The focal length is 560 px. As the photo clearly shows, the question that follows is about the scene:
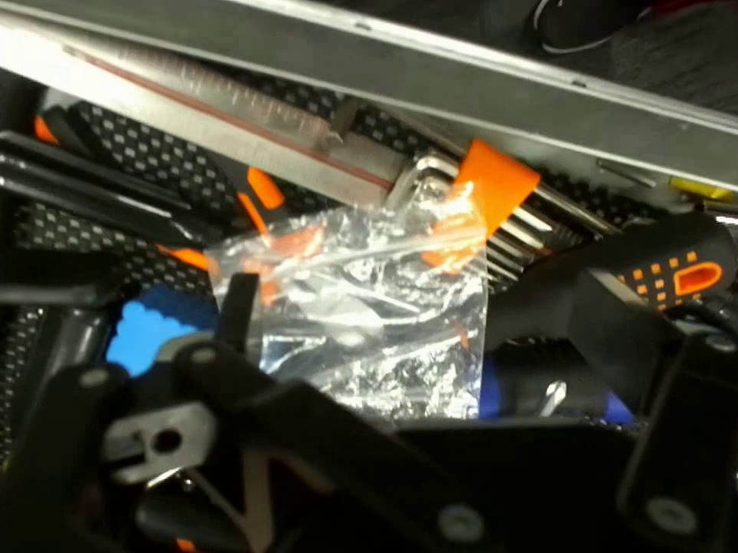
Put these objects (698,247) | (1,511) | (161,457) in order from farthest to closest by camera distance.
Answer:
(698,247) → (161,457) → (1,511)

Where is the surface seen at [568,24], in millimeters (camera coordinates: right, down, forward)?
(315, -401, 920)

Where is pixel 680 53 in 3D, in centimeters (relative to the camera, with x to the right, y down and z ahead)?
(51.4, -37.0, 97.1)

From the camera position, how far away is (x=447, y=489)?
0.073 metres

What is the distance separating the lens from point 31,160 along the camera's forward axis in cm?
31.0

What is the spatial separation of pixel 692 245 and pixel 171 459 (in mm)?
290

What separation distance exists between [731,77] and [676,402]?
1112 millimetres

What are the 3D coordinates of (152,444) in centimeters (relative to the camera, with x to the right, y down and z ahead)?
(-3.8, 3.0, 9.7)

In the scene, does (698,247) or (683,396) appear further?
(698,247)

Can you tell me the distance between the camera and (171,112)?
29.9cm

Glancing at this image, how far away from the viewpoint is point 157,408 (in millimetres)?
97

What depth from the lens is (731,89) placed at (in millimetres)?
994

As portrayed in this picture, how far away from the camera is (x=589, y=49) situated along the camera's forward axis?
0.962m

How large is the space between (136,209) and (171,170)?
0.100ft

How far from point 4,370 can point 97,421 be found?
36.8cm

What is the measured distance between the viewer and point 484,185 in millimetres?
313

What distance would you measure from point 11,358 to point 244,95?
25.6 centimetres

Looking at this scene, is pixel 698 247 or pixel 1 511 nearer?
pixel 1 511

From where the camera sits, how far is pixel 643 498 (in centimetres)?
7.3

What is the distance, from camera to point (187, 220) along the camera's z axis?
32.6cm

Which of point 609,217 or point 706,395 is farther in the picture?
point 609,217

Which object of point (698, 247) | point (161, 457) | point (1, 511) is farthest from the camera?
point (698, 247)

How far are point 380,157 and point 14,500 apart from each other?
0.871 ft
